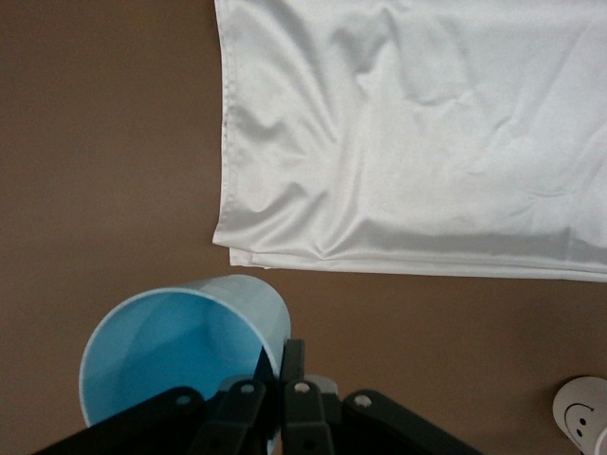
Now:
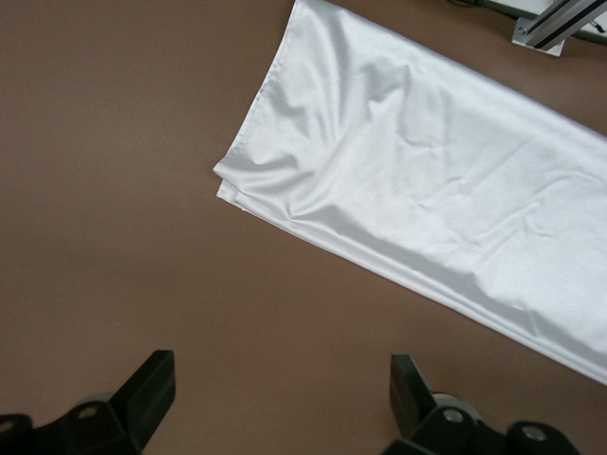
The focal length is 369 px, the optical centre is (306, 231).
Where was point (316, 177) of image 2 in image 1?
[332, 196]
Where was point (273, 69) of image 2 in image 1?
[227, 92]
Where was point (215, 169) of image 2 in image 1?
[215, 240]
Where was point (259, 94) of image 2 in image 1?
[224, 129]
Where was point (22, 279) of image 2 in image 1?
[79, 430]
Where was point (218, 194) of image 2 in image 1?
[232, 262]
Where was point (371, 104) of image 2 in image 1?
[360, 79]
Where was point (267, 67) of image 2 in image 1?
[220, 92]
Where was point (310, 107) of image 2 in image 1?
[289, 116]
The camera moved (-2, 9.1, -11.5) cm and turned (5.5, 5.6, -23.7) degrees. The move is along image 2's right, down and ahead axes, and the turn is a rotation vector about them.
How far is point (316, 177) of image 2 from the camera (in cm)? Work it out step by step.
Match in image 1: (332, 196)
Lens distortion: small
Without the rotation = (332, 196) rotated by (-5.5, -5.6, 23.7) degrees = (301, 237)
Disparity in y = 237 − 177 = 60 px
Pixels from centre = 237 − 231 = 6 px
Depth = (focal length × move down − pixels from centre × move ahead) / disparity = (369 × 9.1 − 6 × (-11.5)) / 60 = (3357.9 − (-69)) / 60 = 3426.9 / 60 = 57.1 cm
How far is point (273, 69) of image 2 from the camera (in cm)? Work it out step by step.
Match in image 1: (227, 92)
Lens distortion: small
Without the rotation = (227, 92) rotated by (-5.5, -5.6, 23.7) degrees = (248, 102)
Disparity in y = 102 − 69 = 33 px
Pixels from centre = 102 − 231 = -129 px
Depth = (focal length × move down − pixels from centre × move ahead) / disparity = (369 × 9.1 − (-129) × (-11.5)) / 33 = (3357.9 − 1483.5) / 33 = 1874.4 / 33 = 56.8 cm
